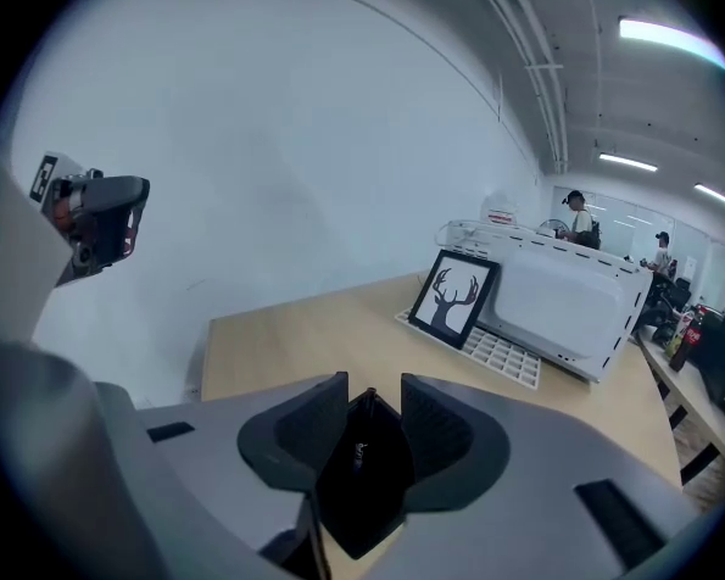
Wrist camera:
Depth reading at the spot at x=518, y=156 (mm)? Roughly is fine.
Answer:
Around 1604mm
How far away does the spot at x=451, y=308 sit from the point where this was shot (mm)? Roughly is fine.
Answer:
Around 394mm
When you look at this photo, can you tell me which of the two, the spot at x=308, y=285 or the spot at x=480, y=283, is positioned farther away from the camera that took it?
Answer:
The spot at x=308, y=285
Is distance camera to the spot at x=388, y=334 smaller than 800mm? Return a boolean.
Answer:
True
Find the real distance, not the image one, between the spot at x=451, y=308 and the spot at x=308, y=285. (Unit: mm) Roughly is fine.
Answer:
Around 555mm
Assess if the spot at x=361, y=277 is at a larger distance from the camera than the spot at x=366, y=322. Return a boolean.
Answer:
True
